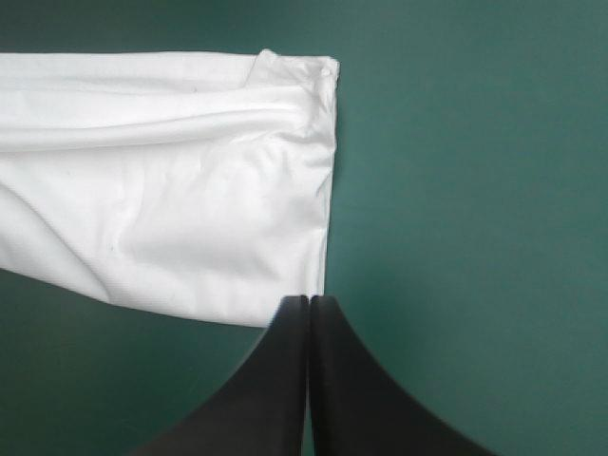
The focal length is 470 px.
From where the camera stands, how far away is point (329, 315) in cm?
10.5

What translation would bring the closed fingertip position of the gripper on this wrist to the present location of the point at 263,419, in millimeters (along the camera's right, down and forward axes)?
(-7, -2, -55)

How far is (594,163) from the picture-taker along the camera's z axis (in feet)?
1.031

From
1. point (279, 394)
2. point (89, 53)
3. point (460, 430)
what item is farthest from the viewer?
point (89, 53)

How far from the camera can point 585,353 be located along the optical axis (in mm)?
295

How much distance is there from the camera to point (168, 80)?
0.371 m

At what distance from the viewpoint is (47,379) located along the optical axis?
0.349m

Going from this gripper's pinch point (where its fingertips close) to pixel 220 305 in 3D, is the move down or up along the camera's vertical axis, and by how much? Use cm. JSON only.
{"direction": "down", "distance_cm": 3.9}

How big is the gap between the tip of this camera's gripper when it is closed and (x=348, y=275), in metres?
0.209

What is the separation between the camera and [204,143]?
359 millimetres

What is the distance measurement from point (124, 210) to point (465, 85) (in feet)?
0.863

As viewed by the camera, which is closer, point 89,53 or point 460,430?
point 460,430

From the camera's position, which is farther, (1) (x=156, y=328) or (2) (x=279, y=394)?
(1) (x=156, y=328)

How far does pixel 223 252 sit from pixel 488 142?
202 millimetres

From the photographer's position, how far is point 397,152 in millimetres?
337

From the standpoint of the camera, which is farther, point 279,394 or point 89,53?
point 89,53

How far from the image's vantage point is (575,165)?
316 millimetres

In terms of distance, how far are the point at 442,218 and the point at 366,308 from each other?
81 mm

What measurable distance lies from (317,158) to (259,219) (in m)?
0.062

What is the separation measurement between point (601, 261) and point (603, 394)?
0.082m

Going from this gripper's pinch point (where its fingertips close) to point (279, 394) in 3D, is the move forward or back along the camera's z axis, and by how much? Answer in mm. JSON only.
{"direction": "back", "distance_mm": 47}

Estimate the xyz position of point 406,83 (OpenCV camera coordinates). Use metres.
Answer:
(0.076, -0.090, 0.346)

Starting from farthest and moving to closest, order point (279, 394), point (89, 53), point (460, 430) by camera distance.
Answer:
point (89, 53) > point (460, 430) > point (279, 394)

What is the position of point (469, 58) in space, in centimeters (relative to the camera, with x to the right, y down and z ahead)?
(12.0, -10.7, 34.1)

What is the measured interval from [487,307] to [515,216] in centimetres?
6.4

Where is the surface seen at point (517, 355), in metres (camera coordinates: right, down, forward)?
(0.137, 0.095, 0.302)

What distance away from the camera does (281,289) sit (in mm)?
332
